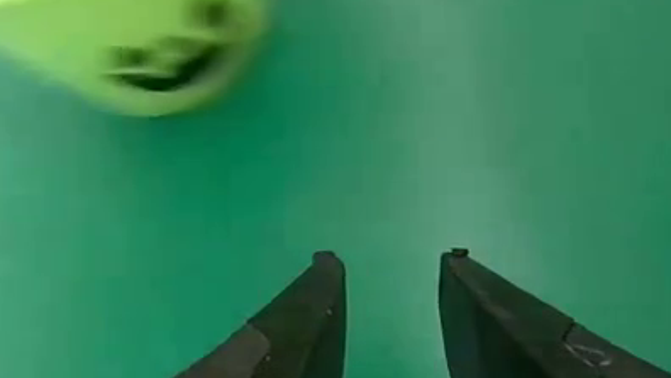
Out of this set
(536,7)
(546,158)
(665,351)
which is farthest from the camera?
(536,7)

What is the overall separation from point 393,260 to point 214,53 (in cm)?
11.8

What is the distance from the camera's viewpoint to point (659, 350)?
0.214 metres

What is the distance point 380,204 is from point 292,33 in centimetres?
9.9

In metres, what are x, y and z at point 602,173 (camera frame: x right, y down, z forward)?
(0.116, -0.007, 0.237)

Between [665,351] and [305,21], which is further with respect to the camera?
[305,21]

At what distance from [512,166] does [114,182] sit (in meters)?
0.184

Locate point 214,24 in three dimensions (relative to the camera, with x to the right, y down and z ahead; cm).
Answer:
(-4.9, -6.7, 22.2)

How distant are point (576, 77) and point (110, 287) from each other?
0.763 ft

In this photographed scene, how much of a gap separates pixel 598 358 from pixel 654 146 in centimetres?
20.8

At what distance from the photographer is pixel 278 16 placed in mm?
278

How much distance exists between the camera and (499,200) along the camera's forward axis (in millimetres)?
238

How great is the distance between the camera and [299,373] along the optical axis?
62mm

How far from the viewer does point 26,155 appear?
0.271 metres

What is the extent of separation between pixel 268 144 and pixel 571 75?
145 mm

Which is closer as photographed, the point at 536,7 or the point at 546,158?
the point at 546,158

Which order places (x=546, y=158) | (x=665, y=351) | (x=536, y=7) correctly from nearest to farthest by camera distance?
(x=665, y=351)
(x=546, y=158)
(x=536, y=7)

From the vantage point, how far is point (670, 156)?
9.26 inches

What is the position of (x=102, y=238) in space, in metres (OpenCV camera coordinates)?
(-0.107, 0.023, 0.254)

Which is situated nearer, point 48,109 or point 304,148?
point 304,148

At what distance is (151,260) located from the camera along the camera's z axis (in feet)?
0.814

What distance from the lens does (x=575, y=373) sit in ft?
0.199

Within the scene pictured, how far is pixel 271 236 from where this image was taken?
0.804ft
